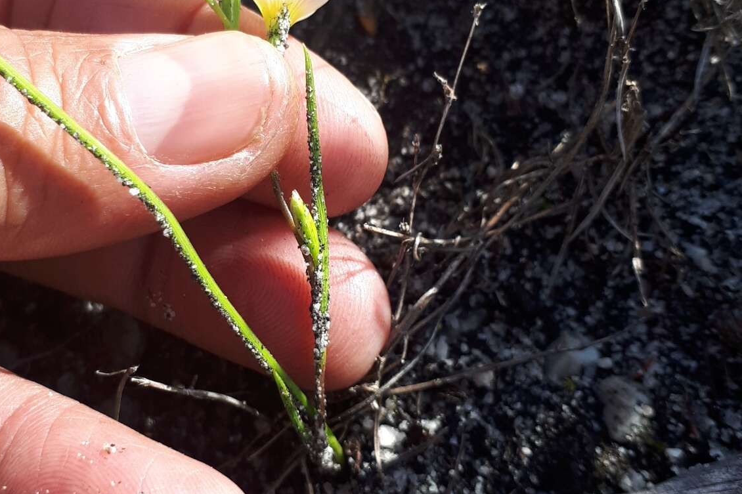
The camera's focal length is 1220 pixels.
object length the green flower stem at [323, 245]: 0.040 m
